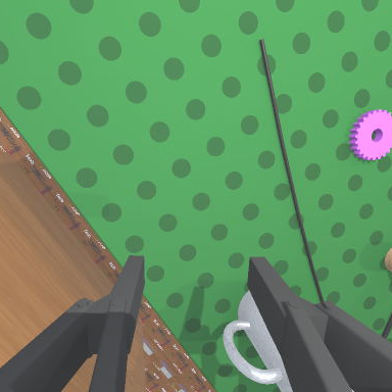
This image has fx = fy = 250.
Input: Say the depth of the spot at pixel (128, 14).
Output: 21.2cm
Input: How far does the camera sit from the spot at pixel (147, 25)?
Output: 21.7cm
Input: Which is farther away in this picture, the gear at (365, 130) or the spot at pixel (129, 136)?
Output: the gear at (365, 130)
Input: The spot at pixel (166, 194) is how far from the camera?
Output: 25.3cm
